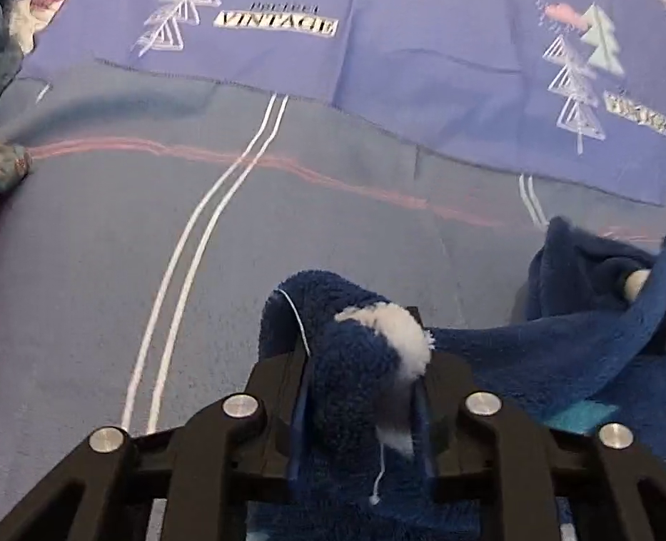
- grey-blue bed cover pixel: (x=118, y=247)
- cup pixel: cup not visible
